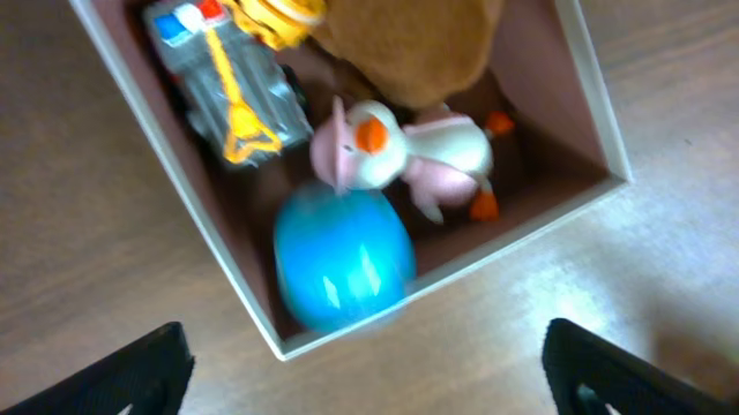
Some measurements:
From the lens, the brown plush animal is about 18.0 cm away.
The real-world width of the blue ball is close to 6.7 cm.
